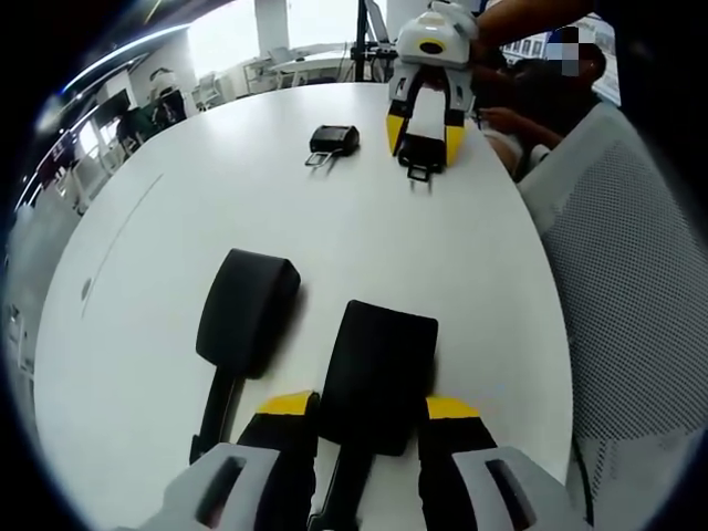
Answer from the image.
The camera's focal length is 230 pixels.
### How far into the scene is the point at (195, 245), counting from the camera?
The z-distance from the camera to the point at (195, 245) is 183 mm.

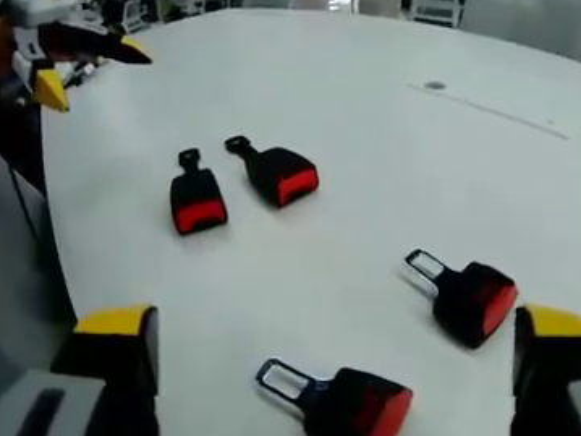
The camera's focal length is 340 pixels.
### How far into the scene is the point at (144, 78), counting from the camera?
The z-distance from the camera to the point at (144, 78) is 720 mm.

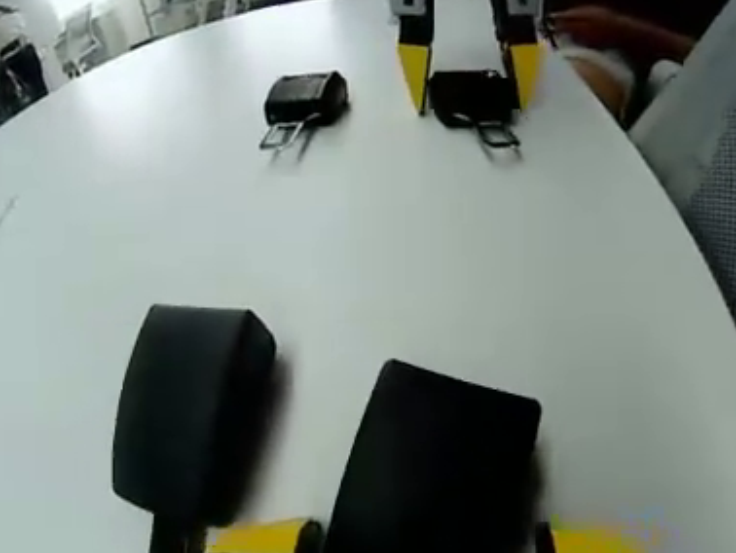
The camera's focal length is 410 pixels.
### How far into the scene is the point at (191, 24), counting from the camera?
The z-distance from the camera to the point at (191, 24) is 3197 mm.

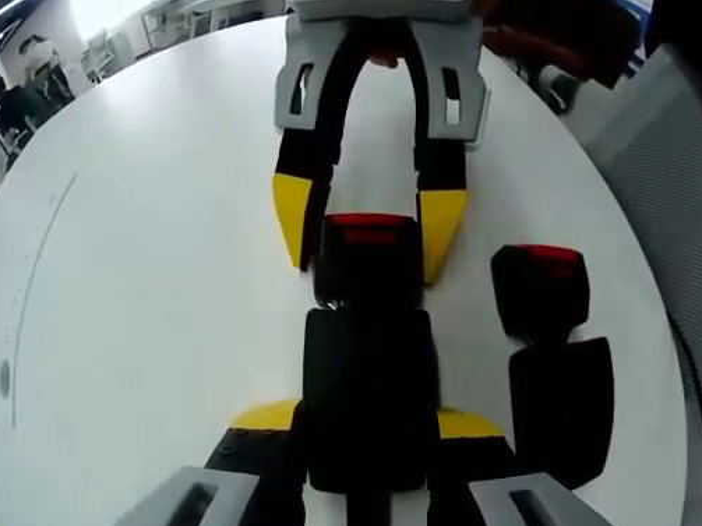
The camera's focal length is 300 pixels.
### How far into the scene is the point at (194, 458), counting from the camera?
The z-distance from the camera to the point at (194, 458) is 111 mm.

